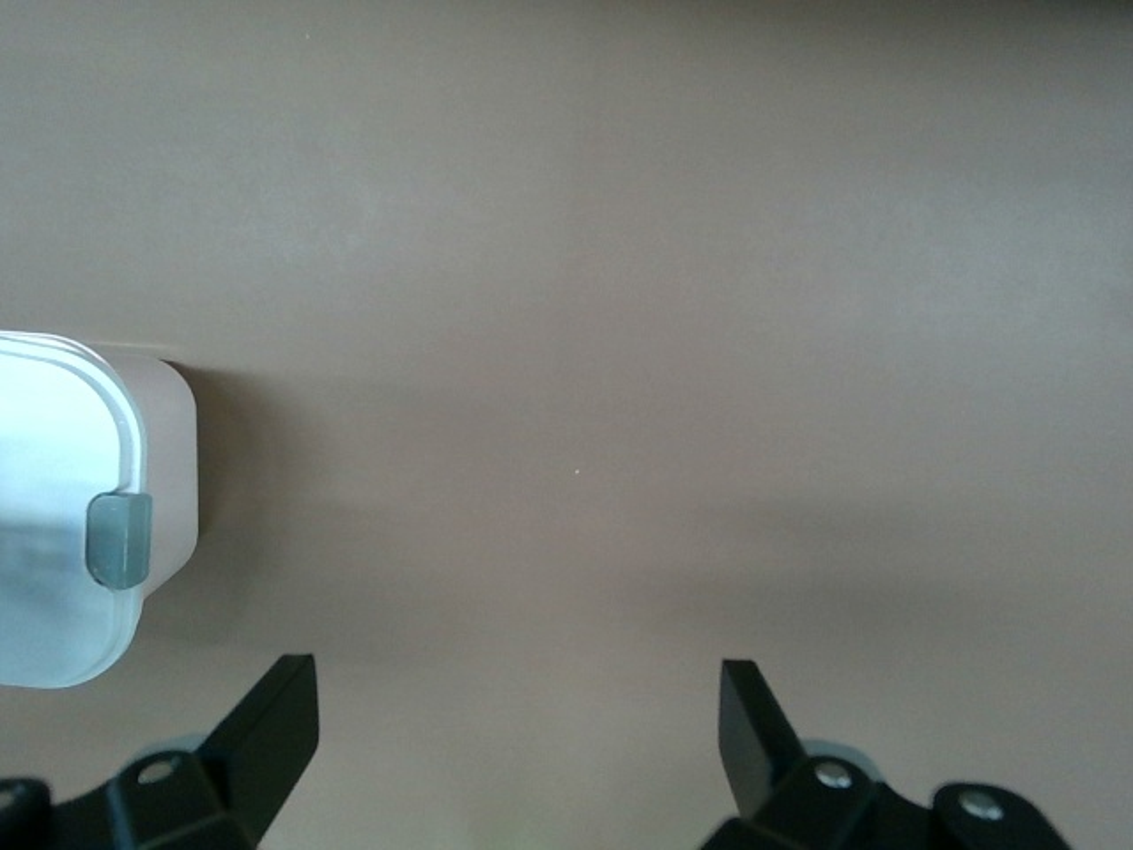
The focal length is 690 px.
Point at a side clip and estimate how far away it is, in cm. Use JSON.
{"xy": [119, 539], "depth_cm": 44.7}
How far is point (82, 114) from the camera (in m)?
0.553
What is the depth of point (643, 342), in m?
0.589
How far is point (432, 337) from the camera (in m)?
0.585
